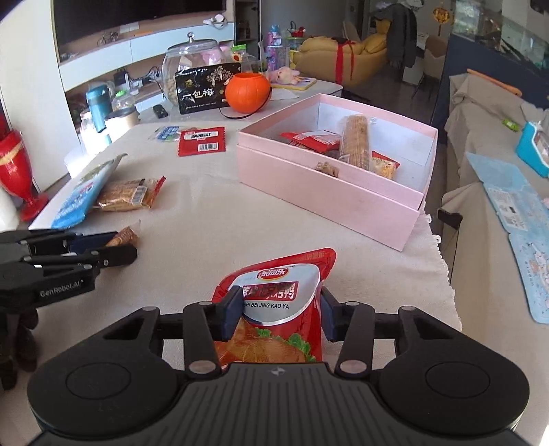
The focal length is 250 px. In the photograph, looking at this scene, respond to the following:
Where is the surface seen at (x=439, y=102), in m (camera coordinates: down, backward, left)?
(-0.942, -1.425, -1.183)

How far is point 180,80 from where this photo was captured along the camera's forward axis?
0.722m

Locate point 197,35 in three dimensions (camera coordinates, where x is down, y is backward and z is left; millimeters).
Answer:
(-1693, -1662, 696)

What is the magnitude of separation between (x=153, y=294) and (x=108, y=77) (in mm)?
2142

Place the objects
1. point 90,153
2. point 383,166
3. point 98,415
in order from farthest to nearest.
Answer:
point 90,153 → point 383,166 → point 98,415

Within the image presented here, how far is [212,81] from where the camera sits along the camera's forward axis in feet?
2.478

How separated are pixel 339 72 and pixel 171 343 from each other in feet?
6.366

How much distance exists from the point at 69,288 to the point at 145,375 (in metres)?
0.139

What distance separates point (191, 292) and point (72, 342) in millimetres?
122

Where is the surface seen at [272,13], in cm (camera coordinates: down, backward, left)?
(-284.3, -245.5, 6.8)

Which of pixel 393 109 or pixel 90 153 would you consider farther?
pixel 393 109

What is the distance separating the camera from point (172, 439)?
32 mm

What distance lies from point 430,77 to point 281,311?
10.531ft

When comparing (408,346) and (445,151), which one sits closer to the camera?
(408,346)

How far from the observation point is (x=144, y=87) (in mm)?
1741

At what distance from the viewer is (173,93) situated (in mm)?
792

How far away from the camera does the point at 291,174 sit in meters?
0.243

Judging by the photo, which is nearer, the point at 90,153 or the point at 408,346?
the point at 408,346

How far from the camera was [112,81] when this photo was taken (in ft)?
4.839

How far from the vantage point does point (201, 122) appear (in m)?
0.432

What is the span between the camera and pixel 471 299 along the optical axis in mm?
334

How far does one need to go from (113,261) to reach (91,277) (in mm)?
42

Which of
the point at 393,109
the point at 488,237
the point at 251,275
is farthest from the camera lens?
the point at 393,109
